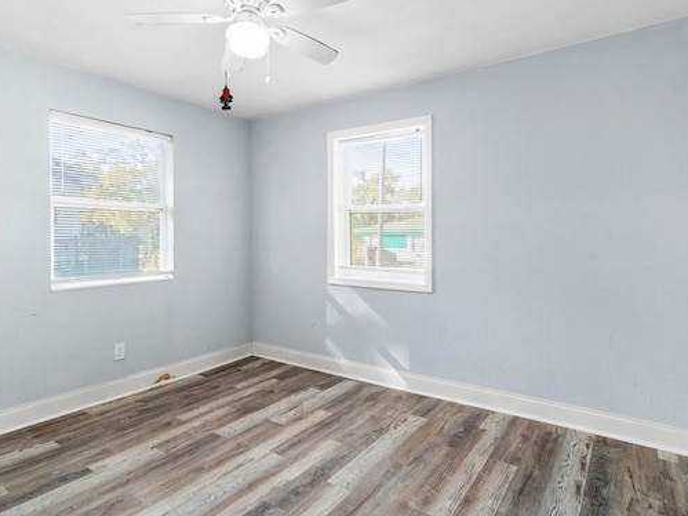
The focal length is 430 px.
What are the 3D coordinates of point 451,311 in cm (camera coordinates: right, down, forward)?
(82, 40, 325)

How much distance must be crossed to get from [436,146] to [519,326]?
1.45m

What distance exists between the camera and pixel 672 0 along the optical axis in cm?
218

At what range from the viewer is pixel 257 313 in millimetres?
4448

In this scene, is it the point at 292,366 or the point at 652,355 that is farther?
the point at 292,366

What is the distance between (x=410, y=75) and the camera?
321 cm

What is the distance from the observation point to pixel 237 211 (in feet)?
14.1

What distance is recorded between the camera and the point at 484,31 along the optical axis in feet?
8.23

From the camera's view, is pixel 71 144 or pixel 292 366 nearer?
pixel 71 144

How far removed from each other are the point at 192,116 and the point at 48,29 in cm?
141

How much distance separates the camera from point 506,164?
2970mm

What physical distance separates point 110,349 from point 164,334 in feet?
1.49

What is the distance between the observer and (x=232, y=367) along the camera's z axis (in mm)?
4054

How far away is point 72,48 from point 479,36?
2577mm

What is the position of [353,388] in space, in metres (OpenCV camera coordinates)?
(0.08, 1.07, 3.54)

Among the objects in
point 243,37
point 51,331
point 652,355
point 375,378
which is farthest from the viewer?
point 375,378

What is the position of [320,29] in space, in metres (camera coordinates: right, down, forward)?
(-0.14, -1.34, 2.47)

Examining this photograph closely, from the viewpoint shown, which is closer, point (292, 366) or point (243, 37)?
point (243, 37)

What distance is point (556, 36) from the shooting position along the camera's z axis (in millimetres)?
2586

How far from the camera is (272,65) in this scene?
300 cm

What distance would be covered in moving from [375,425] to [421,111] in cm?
235

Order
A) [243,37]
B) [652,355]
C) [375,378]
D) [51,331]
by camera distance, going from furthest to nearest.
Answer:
[375,378] > [51,331] > [652,355] > [243,37]

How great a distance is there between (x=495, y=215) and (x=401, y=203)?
81cm
